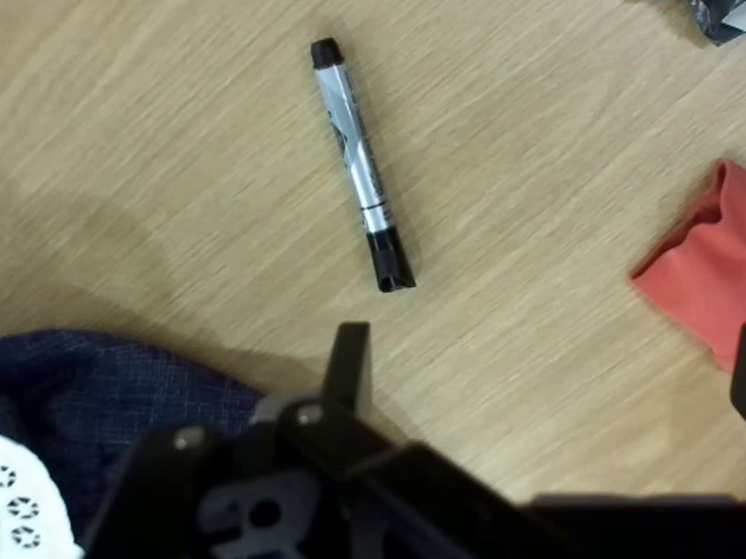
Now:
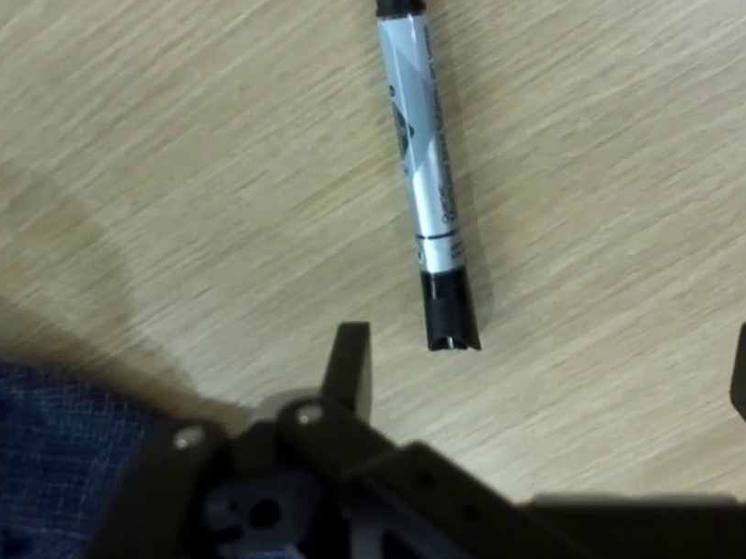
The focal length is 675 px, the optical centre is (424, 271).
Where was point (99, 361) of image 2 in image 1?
[152, 329]
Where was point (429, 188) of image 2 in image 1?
[362, 174]
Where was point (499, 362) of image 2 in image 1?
[433, 297]
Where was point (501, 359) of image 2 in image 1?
[434, 295]
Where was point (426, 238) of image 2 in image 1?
[365, 209]
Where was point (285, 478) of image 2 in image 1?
on the gripper
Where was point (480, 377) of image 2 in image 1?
[421, 310]
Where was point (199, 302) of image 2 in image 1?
[218, 277]
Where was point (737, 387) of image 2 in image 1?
on the gripper
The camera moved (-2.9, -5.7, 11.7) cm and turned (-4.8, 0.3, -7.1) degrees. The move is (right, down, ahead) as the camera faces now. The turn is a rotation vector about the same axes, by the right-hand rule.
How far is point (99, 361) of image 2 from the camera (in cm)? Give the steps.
Same point in image 1: (152, 329)
Lens distortion: small
Without the rotation = (152, 329) rotated by (4.8, -0.3, 7.1) degrees = (147, 238)
Disparity in y = 238 - 361 = -123 px
Pixels from centre = 238 - 271 = -33 px
Depth = (focal length * move down - pixels from centre * move ahead) / disparity = (675 * (-5.7) - (-33) * 11.7) / (-123) = (-3847.5 - (-386.1)) / (-123) = -3461.4 / (-123) = 28.1 cm
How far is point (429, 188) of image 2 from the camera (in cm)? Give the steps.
Same point in image 1: (362, 174)
Lens distortion: small
Without the rotation = (362, 174) rotated by (4.8, -0.3, 7.1) degrees = (374, 108)
Disparity in y = 108 - 188 = -80 px
Pixels from centre = 108 - 271 = -163 px
Depth = (focal length * move down - pixels from centre * move ahead) / disparity = (675 * (-5.7) - (-163) * 11.7) / (-80) = (-3847.5 - (-1907.1)) / (-80) = -1940.4 / (-80) = 24.3 cm
